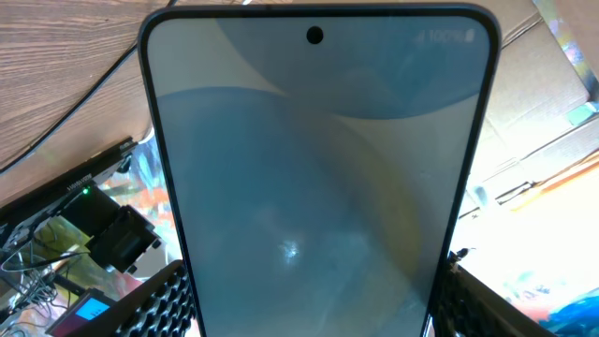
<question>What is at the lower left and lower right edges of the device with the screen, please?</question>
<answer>Black, textured gripper fingers.</answer>
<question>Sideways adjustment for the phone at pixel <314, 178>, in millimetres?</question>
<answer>right by 4</answer>
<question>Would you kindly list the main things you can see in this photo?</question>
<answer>A phone, black gripper fingers, cables, a wood-grain surface and cardboard.</answer>
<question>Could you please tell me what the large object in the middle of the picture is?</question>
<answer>It is a smartphone with its screen facing the camera.</answer>
